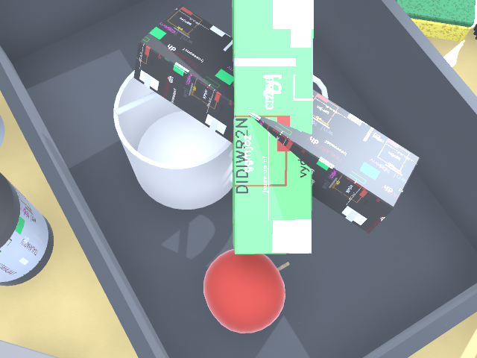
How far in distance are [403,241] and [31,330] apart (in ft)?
0.959

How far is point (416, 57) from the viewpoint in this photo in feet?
1.321

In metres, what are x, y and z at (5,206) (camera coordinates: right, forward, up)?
(-0.148, 0.377, -0.018)

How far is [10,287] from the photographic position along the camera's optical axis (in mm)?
453

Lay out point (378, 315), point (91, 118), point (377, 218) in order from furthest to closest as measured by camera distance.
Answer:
1. point (91, 118)
2. point (378, 315)
3. point (377, 218)

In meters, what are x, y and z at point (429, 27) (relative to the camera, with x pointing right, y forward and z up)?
(0.169, 0.524, 0.134)

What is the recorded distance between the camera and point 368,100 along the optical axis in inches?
19.59

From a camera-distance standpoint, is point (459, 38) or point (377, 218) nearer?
point (377, 218)

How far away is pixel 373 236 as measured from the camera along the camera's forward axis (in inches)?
18.35

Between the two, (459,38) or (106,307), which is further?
(459,38)

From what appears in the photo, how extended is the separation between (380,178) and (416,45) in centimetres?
10.2

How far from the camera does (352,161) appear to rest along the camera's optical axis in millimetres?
361

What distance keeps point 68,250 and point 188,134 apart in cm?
13.5

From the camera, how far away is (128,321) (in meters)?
0.327

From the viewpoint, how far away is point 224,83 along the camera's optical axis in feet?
1.206

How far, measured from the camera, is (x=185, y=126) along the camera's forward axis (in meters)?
0.496

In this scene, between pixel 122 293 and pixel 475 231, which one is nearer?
pixel 122 293

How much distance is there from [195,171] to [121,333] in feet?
0.455

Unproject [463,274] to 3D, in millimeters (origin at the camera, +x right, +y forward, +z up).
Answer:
(173, 456, -73)

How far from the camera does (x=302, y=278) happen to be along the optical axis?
45.4 centimetres

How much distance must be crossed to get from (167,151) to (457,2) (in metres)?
0.284

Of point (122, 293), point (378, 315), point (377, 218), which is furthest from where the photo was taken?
point (378, 315)

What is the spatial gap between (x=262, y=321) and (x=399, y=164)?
0.454ft
